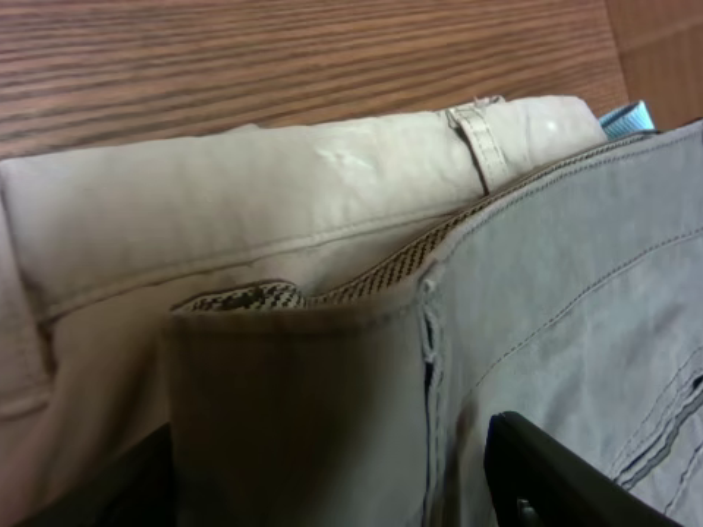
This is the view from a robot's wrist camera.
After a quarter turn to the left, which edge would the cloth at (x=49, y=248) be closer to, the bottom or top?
bottom

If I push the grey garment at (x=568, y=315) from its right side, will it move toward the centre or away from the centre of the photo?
toward the centre

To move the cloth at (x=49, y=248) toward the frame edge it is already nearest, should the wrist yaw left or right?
right

